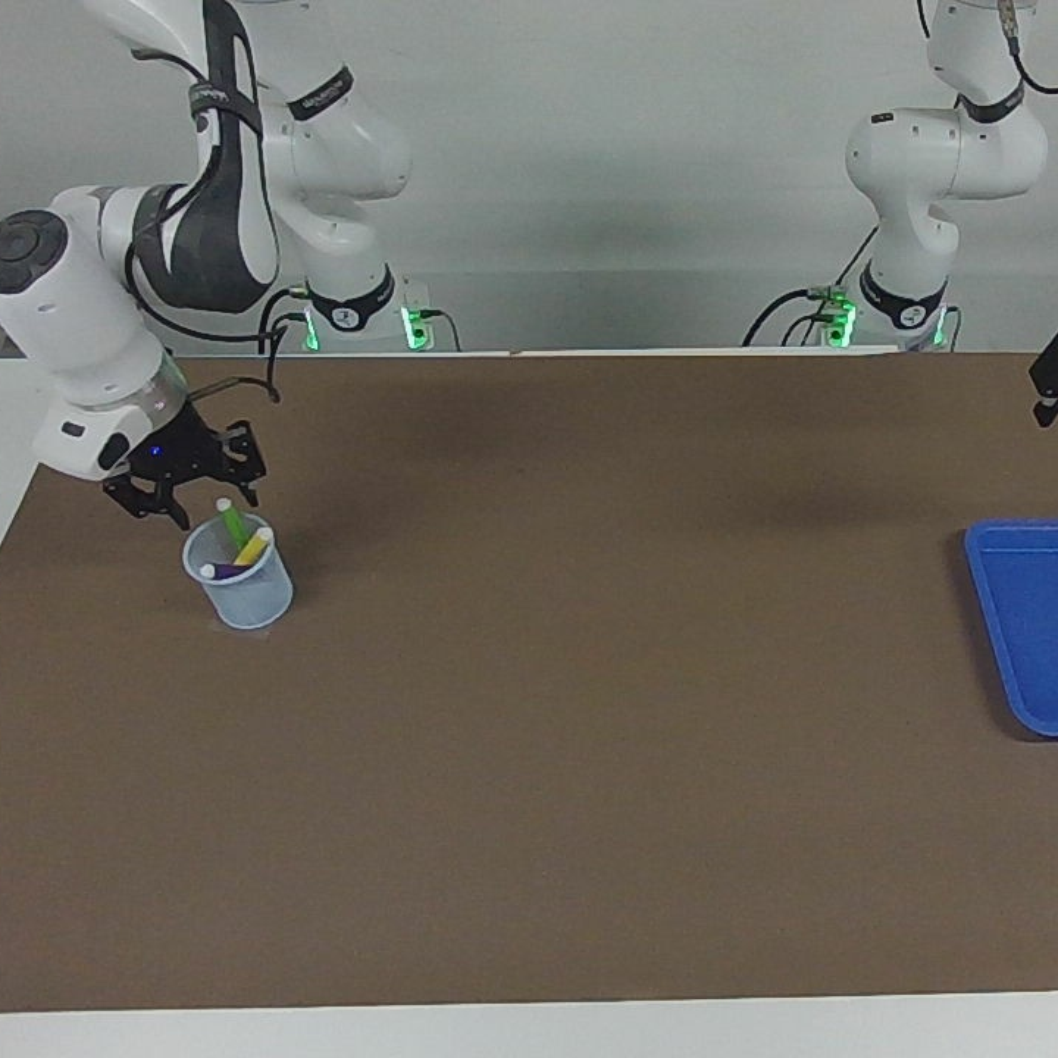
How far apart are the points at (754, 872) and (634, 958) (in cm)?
13.7
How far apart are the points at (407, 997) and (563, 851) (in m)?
0.180
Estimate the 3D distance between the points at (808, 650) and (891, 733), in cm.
12.2
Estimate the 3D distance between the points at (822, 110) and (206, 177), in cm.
123.1
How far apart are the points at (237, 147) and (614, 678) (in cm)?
60.4
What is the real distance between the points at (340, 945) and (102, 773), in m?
0.308
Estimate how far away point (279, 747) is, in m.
0.915
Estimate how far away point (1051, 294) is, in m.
2.008
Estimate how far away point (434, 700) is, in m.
0.947
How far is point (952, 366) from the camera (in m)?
1.242
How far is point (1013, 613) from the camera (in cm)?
100.9
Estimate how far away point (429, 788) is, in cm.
89.4
